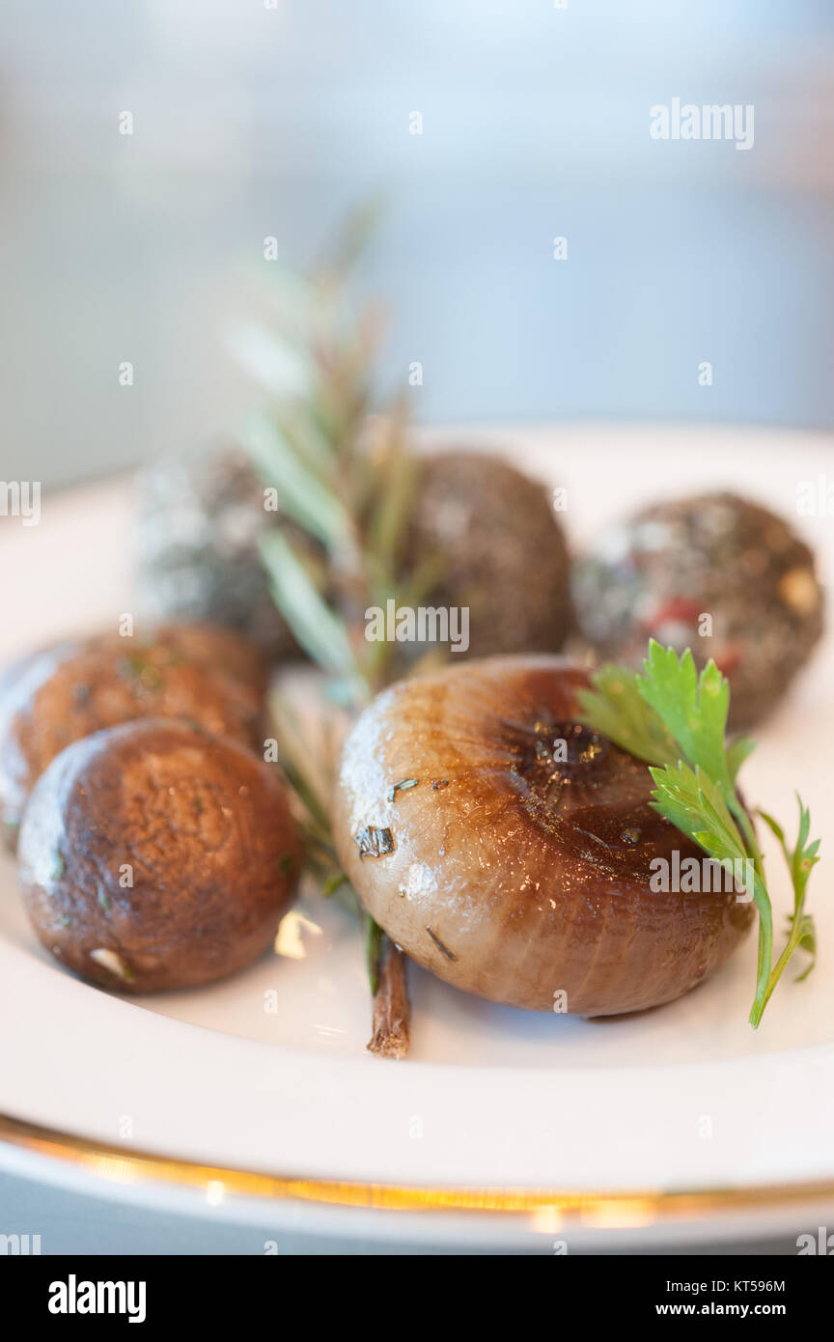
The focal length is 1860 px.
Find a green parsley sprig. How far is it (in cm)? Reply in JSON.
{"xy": [703, 784], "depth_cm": 19.1}
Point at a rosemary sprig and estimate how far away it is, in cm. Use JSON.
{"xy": [334, 527], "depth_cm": 26.6}
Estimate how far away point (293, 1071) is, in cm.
18.7
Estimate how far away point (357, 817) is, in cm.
19.5
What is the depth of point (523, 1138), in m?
0.180
